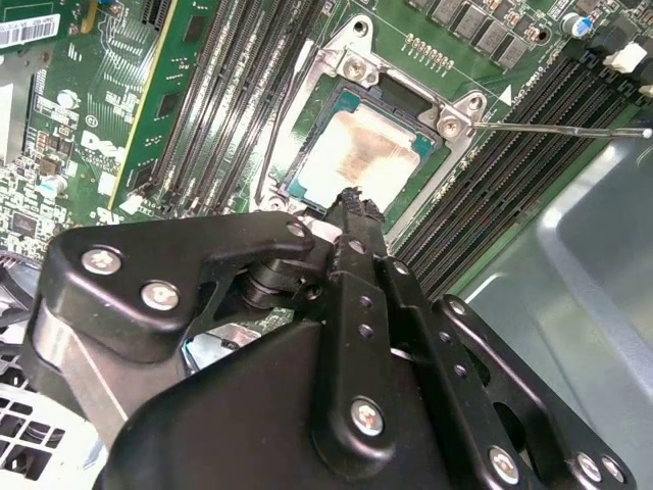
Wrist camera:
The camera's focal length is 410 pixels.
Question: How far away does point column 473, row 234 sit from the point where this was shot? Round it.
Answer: Its depth is about 20 cm.

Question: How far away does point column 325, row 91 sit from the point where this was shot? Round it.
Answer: Its depth is about 16 cm.

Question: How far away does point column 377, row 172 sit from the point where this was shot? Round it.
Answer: Its depth is about 18 cm.

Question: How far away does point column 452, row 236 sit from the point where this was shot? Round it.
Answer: Its depth is about 20 cm.

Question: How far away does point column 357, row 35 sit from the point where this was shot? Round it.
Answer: Its depth is about 15 cm.

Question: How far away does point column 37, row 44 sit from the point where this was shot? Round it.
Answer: Its depth is about 12 cm.

